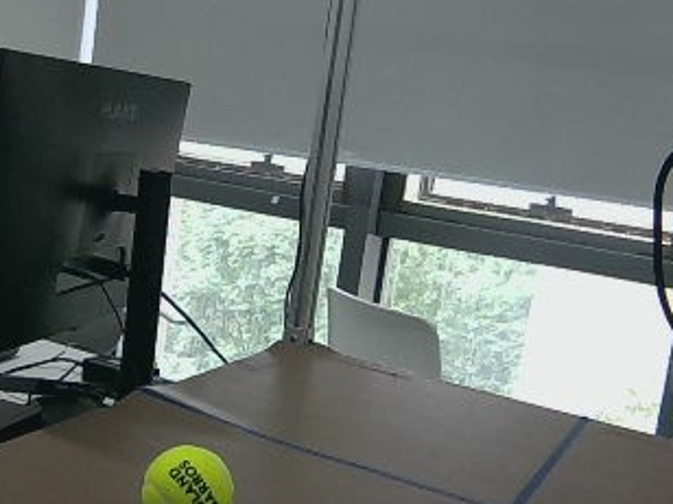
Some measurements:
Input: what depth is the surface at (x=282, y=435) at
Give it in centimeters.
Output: Its depth is about 102.9 cm.
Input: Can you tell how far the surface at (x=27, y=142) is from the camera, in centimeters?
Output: About 99.9 cm.
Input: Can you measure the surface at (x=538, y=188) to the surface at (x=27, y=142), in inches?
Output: Approximately 69.6 in.
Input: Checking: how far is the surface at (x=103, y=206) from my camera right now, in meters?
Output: 1.209 m from the camera.
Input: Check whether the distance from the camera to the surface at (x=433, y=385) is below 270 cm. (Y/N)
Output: Y
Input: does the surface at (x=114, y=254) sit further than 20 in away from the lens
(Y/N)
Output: Y
